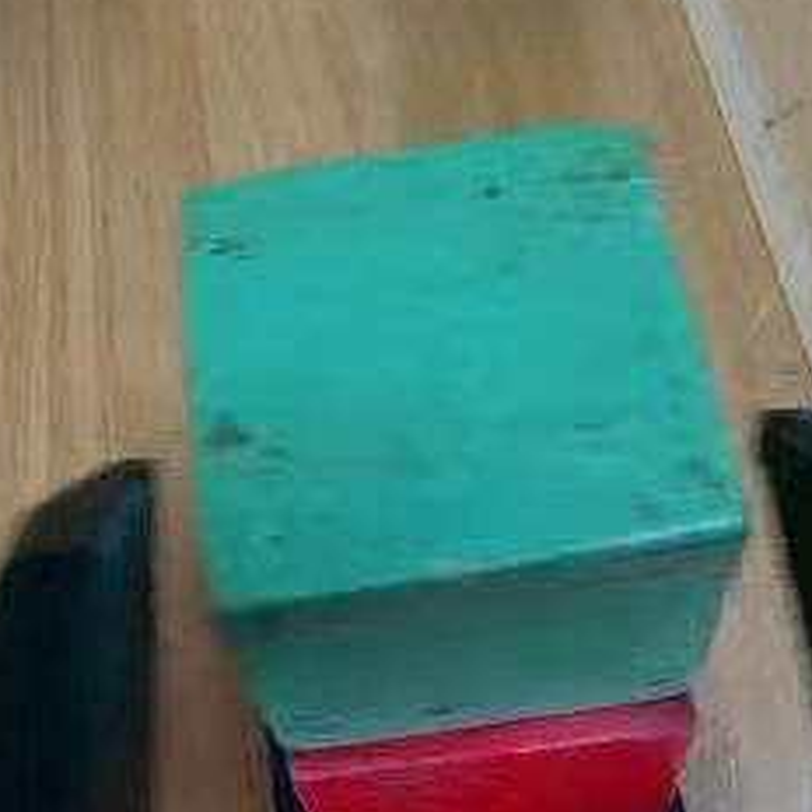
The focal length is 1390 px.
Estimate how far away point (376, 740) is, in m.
0.134
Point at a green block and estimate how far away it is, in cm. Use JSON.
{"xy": [470, 460], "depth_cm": 10.7}
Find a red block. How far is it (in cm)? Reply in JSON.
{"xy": [593, 771], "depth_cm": 14.3}
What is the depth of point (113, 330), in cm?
21.2
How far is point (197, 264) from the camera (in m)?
0.119
